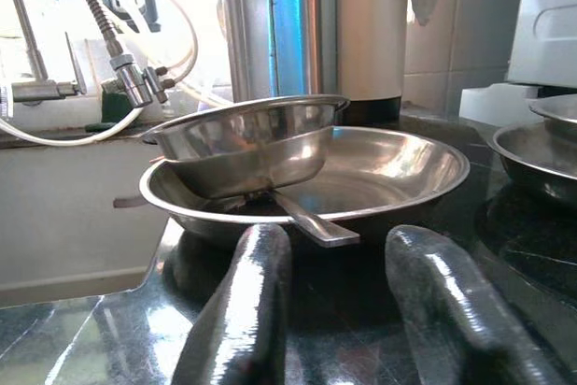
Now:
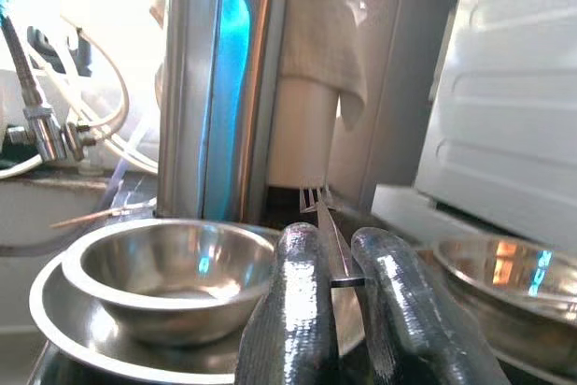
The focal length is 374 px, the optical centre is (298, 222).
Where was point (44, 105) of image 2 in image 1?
[125, 52]
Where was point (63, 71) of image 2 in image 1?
[137, 31]
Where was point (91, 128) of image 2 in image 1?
[168, 70]
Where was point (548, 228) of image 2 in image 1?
out of view
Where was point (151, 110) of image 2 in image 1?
[219, 50]
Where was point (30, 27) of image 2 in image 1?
out of view
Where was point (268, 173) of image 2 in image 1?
[341, 80]
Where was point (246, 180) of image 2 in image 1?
[319, 90]
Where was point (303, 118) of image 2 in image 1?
[371, 21]
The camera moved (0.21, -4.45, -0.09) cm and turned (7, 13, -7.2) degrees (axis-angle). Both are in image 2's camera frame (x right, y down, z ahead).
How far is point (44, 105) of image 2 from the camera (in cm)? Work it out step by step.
In image 1: (125, 52)
Lens distortion: small
Without the rotation = (125, 52) rotated by (-7, -13, 7.2) degrees = (45, 59)
Disparity in y = 59 − 105 = -46 px
Pixels from centre = 59 − 222 = -163 px
Depth = (focal length × move down − pixels from centre × move ahead) ÷ disparity = (374 × (-4.45) − (-163) × (-0.09)) ÷ (-46) = (-1664.3 − 14.67) ÷ (-46) = -1678.97 ÷ (-46) = 36.5 cm
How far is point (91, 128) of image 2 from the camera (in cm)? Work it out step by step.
In image 1: (168, 70)
Lens distortion: small
Without the rotation = (168, 70) rotated by (-7, -13, 7.2) degrees = (92, 87)
Disparity in y = 87 − 128 = -41 px
Pixels from centre = 87 − 222 = -135 px
Depth = (focal length × move down − pixels from centre × move ahead) ÷ disparity = (374 × (-4.45) − (-135) × (-0.09)) ÷ (-41) = (-1664.3 − 12.15) ÷ (-41) = -1676.45 ÷ (-41) = 40.9 cm
